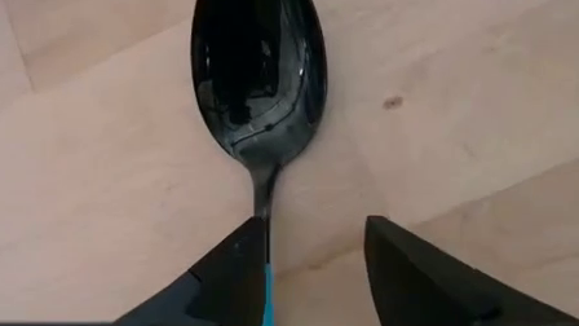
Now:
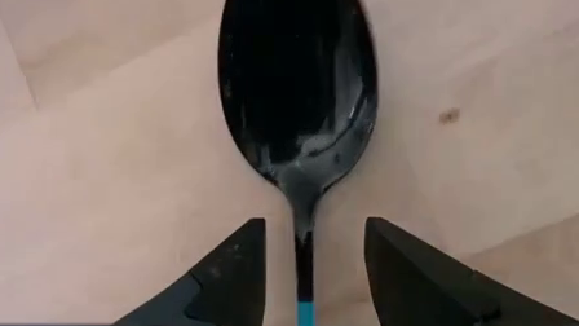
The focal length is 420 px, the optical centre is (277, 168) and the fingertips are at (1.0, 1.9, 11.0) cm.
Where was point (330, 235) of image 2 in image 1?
[287, 205]
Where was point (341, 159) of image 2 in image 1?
[296, 139]
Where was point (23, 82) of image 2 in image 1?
[23, 71]
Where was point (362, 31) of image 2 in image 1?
[312, 25]
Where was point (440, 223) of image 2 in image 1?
[386, 195]
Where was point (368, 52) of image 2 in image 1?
[318, 46]
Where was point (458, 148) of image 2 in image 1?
[401, 129]
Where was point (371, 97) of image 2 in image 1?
[322, 84]
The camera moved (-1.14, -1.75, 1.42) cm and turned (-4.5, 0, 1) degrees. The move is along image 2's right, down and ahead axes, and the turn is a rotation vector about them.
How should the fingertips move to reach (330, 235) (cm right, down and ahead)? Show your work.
Same point in image 1: (287, 205)
Lens distortion: small
Corrected for the turn = (287, 205) rotated by (4.5, 0, -1) degrees = (287, 172)
Disparity in y = 172 - 235 = -63 px
Pixels from centre = 172 - 168 = 4 px
Depth = (focal length × move down - pixels from centre × move ahead) / disparity = (420 × (-1.75) - 4 × 1.42) / (-63) = (-735 - 5.68) / (-63) = -740.68 / (-63) = 11.8 cm
Right of the camera = (x - centre x) × depth / focal length = (330 - 277) × 11.8 / 420 = 1.5 cm
Down from the camera = (y - centre y) × depth / focal length = (235 - 168) × 11.8 / 420 = 1.9 cm
From the fingertips = (right, down, depth) - fingertips = (1.5, 1.9, 11.8) - (1.0, 1.9, 11.0) = (0.5, 0.0, 0.8) cm
Between the fingers? maybe
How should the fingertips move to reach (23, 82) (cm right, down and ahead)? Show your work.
Same point in image 1: (23, 71)
Lens distortion: small
Corrected for the turn = (23, 71) rotated by (4.5, 0, -1) degrees = (16, 40)
Disparity in y = 40 - 82 = -42 px
Pixels from centre = 40 - 168 = -128 px
Depth = (focal length × move down - pixels from centre × move ahead) / disparity = (420 × (-1.75) - (-128) × 1.42) / (-42) = (-735 - (-181.76)) / (-42) = -553.24 / (-42) = 13.2 cm
Right of the camera = (x - centre x) × depth / focal length = (23 - 277) × 13.2 / 420 = -8.0 cm
Down from the camera = (y - centre y) × depth / focal length = (82 - 168) × 13.2 / 420 = -2.7 cm
From the fingertips = (right, down, depth) - fingertips = (-8.0, -2.7, 13.2) - (1.0, 1.9, 11.0) = (-9.0, -4.6, 2.2) cm
Between the fingers? no
